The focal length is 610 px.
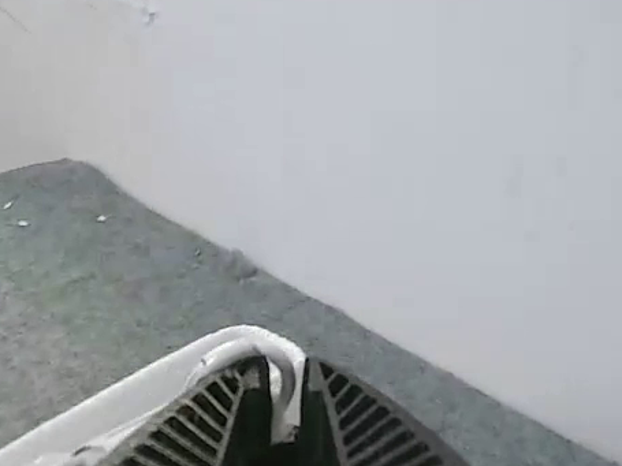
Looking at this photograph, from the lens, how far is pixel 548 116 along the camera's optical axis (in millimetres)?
360

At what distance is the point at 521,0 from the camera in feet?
1.15

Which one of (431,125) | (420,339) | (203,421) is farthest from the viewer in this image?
(420,339)

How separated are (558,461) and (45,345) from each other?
1.140 ft

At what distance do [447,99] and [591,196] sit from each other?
106 millimetres

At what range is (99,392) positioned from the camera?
39.7 cm

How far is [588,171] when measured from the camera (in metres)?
0.36

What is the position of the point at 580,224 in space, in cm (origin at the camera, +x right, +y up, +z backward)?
(16.4, 0.5, -36.8)

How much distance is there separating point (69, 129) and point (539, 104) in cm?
45.6

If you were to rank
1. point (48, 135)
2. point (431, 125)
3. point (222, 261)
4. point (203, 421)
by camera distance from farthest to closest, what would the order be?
point (48, 135), point (222, 261), point (431, 125), point (203, 421)

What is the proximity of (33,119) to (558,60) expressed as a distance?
0.52 meters

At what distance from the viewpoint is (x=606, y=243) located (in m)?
0.36

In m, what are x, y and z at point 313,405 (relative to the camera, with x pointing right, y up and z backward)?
(0.001, -0.031, -0.112)

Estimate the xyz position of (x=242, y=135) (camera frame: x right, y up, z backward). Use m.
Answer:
(-0.055, 0.078, -0.499)

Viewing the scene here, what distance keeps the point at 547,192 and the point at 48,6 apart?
0.48 m

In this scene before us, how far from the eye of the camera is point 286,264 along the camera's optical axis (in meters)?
0.51

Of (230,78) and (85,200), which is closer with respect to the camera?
(230,78)

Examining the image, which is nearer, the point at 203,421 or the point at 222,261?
the point at 203,421

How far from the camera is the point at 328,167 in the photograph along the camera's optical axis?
0.46 meters

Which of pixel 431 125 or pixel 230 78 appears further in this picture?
pixel 230 78

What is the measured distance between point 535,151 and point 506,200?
0.04 m

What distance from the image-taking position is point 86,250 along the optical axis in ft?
1.73

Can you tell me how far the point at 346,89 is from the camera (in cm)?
43.3
